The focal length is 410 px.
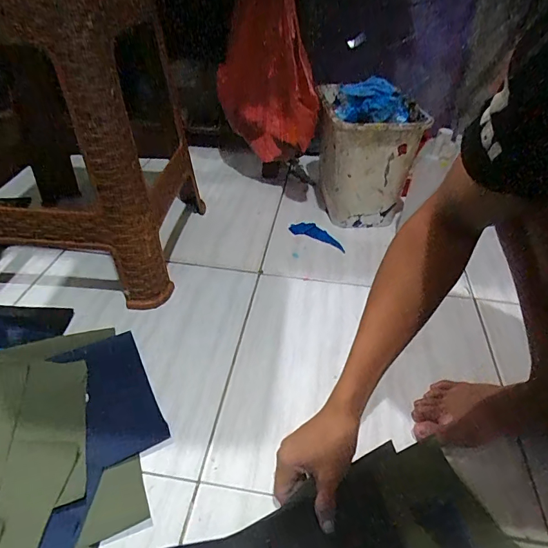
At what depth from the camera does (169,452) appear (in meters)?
0.521

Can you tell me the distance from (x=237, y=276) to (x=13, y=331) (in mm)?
388

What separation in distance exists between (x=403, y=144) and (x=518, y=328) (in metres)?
0.415

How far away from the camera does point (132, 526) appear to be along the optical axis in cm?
45.4

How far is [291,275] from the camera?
2.641ft

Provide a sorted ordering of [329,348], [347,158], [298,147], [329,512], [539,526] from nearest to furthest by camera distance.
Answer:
[329,512], [539,526], [329,348], [347,158], [298,147]

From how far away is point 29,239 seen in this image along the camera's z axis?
668 millimetres

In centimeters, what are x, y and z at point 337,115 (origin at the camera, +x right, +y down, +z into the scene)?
(13.4, -33.5, 87.3)

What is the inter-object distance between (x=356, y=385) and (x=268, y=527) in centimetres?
17.6

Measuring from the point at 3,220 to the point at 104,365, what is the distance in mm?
281

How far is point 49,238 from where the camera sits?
0.662m

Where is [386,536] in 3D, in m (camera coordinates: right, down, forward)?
(0.119, 0.278, 0.438)

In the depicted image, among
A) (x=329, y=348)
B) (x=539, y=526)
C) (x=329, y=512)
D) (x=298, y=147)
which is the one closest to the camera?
(x=329, y=512)

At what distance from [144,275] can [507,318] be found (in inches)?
26.55

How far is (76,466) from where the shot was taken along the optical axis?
0.501 m

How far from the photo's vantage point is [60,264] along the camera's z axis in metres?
0.789

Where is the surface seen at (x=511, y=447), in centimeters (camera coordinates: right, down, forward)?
(29.4, 21.5, 51.1)

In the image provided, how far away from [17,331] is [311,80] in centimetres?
71.7

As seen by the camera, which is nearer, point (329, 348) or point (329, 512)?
point (329, 512)

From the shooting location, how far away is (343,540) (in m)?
0.436

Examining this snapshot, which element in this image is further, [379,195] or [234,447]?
[379,195]

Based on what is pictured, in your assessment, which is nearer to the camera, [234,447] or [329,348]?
[234,447]

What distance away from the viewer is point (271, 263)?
830 mm
